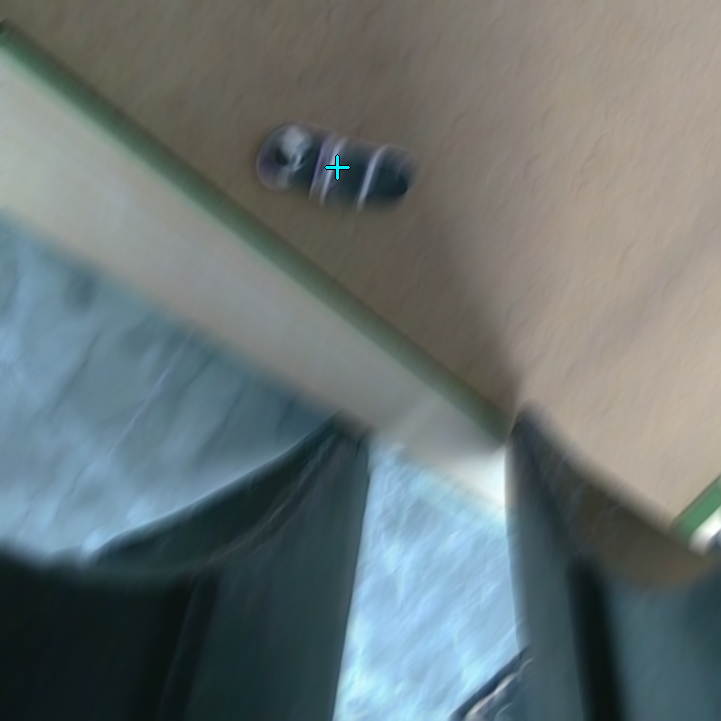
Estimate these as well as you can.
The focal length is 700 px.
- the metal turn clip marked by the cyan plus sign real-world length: 0.025 meters
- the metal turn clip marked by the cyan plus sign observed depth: 0.108 meters
